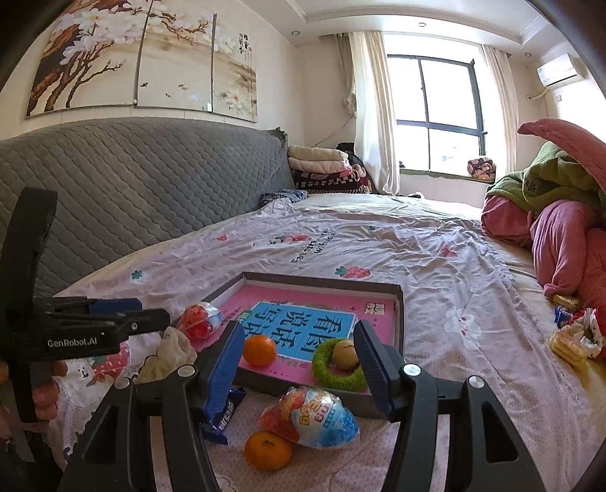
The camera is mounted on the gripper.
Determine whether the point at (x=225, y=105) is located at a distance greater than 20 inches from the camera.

yep

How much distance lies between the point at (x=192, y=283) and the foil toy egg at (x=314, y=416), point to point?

About 16.2 inches apart.

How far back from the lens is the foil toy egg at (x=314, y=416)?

I'd estimate 5.7 inches.

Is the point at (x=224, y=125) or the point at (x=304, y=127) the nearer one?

Going with the point at (x=224, y=125).

